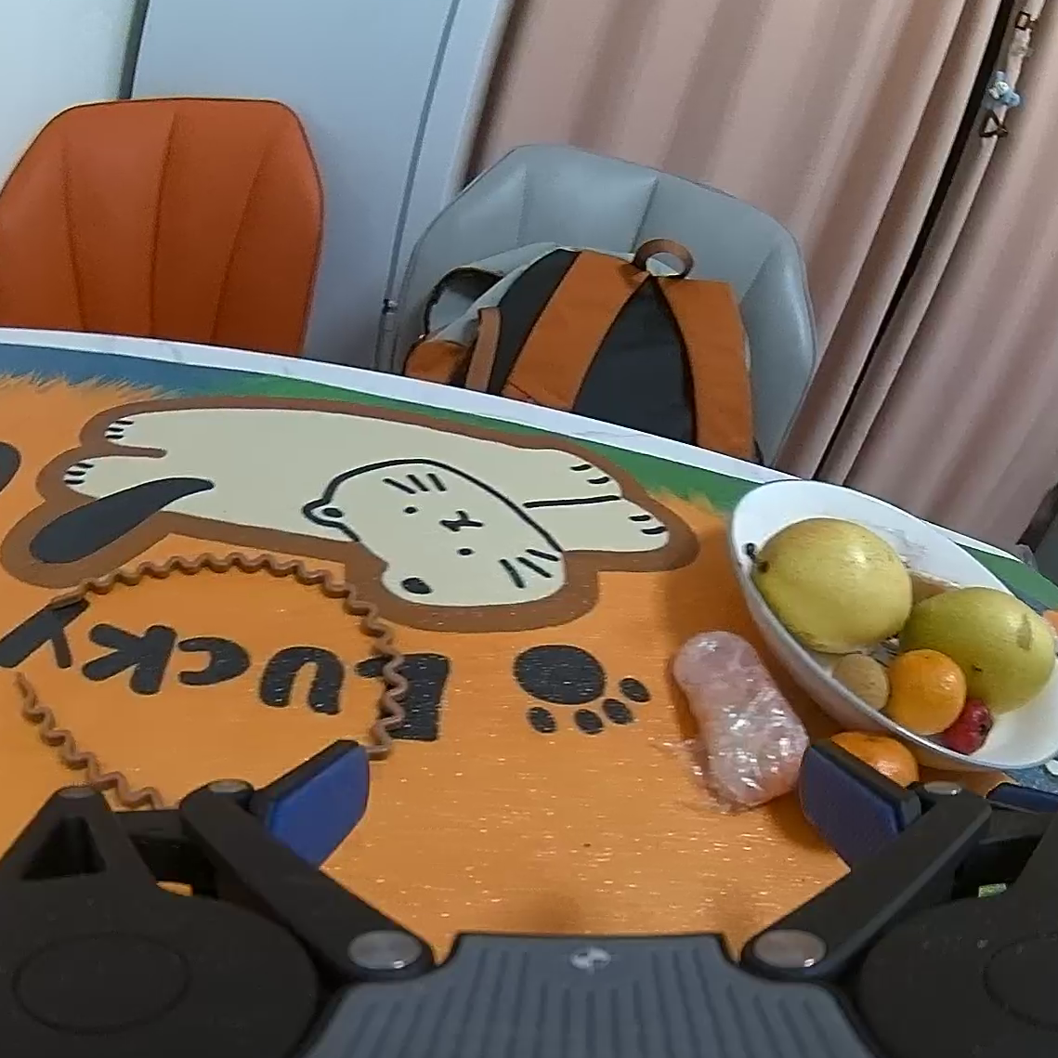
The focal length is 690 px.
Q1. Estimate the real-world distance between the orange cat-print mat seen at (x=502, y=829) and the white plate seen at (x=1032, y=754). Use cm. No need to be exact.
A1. 23 centimetres.

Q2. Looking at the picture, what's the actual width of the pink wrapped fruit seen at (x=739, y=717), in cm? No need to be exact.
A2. 4 centimetres.

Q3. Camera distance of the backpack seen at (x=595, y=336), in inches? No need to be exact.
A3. 26 inches.

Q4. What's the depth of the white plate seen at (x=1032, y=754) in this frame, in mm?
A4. 256 millimetres.

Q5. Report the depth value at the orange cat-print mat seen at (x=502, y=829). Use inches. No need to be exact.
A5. 8 inches.

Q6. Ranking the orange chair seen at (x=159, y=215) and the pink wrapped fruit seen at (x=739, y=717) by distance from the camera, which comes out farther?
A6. The orange chair.

